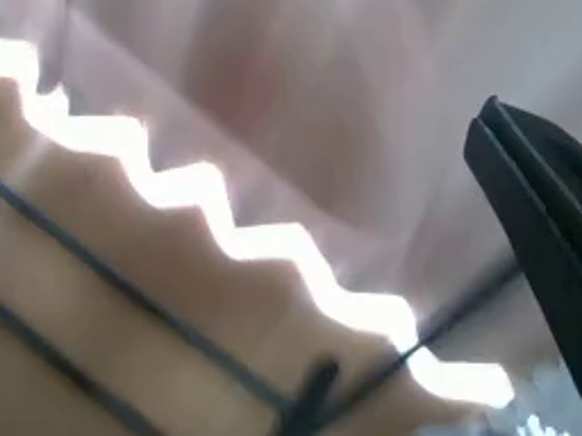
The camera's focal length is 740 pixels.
Input: Tell me whether the spot at pixel column 321, row 241 is closer to the camera than the spot at pixel column 128, row 32. Yes or no?
Output: no
Input: How far from the spot at pixel column 128, row 32 is the spot at pixel column 262, row 387? Answer in cm. Tell me briefly.
Output: Estimated: 54.6 centimetres.
Input: Tell me if the spot at pixel column 405, row 239 is beyond 61 centimetres from the camera. Yes or no?
Output: yes
